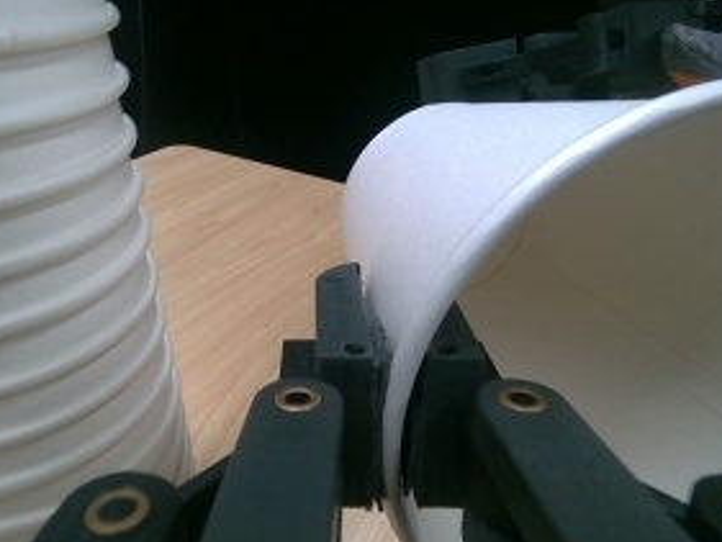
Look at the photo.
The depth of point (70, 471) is 0.13 m.
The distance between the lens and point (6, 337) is 0.11 m.
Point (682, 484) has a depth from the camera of 0.14 m.
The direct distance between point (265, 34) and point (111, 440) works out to 1.33 m.
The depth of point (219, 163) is 0.61 m.
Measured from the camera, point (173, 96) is 1.44 m away.
